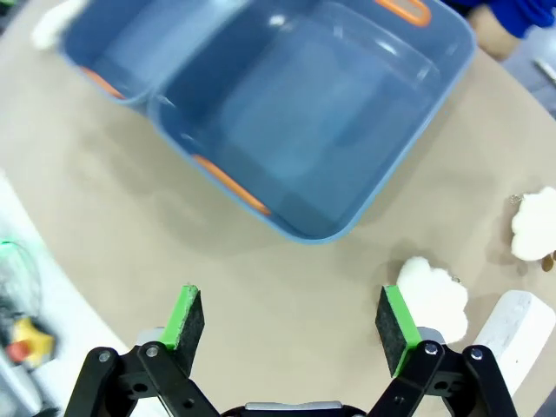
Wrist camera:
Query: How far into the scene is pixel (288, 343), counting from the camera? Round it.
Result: 31 cm
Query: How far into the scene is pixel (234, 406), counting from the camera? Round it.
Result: 31 cm
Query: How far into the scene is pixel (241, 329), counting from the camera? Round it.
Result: 32 cm
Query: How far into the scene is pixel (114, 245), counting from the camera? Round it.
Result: 34 cm
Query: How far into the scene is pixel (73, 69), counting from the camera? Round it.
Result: 38 cm
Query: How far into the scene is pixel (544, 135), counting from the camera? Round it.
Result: 30 cm
